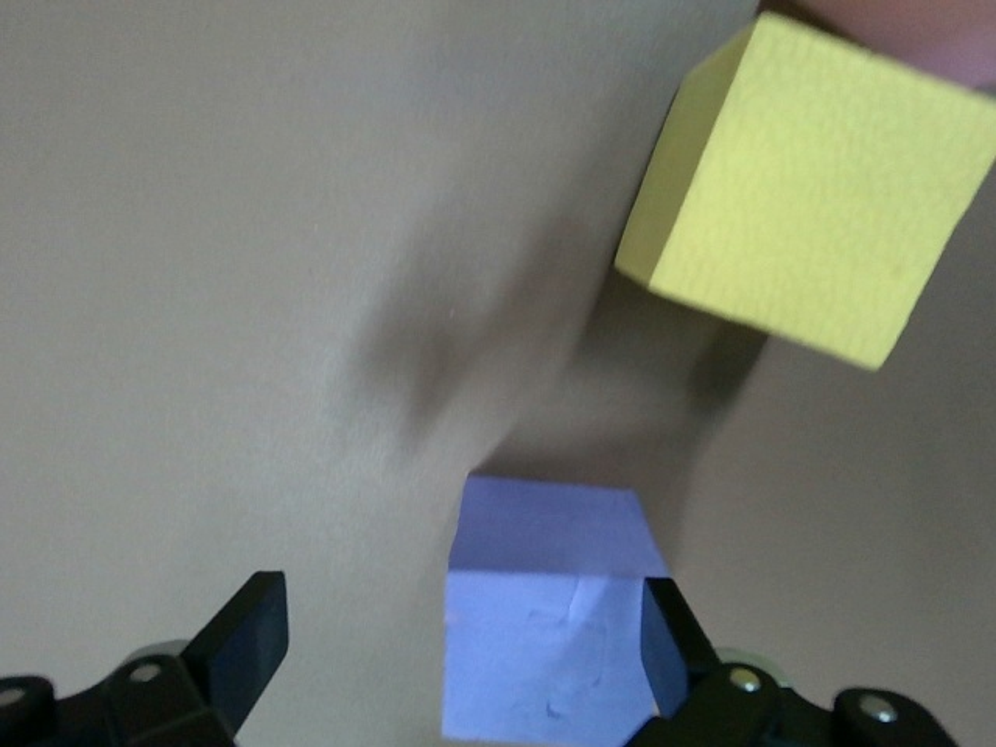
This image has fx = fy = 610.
Where's the purple block at pixel x=545, y=621 relative to the claw, left or right?
Answer:
Right
How far in front of the tool tip does the purple block at pixel x=545, y=621 sit along the gripper's axis, ignoring sideways offset? Measure in centimeters.
Answer:
0.6 centimeters
Vertically, in the tool's frame, how far is it from the tool tip's line to the purple block at pixel x=545, y=621? Measure in centimeters.
Answer:
0.7 centimeters down
